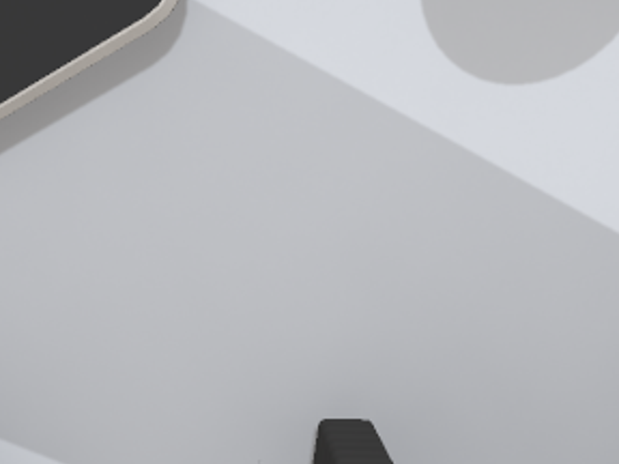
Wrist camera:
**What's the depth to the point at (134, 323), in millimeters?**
Looks like 139 millimeters.

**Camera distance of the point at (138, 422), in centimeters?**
I'd say 14.4 centimeters.

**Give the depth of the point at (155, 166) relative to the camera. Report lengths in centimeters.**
About 13.2 centimeters.

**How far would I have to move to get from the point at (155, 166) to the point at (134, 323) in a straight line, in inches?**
It comes to 1.2 inches.

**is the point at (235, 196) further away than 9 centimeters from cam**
Yes.

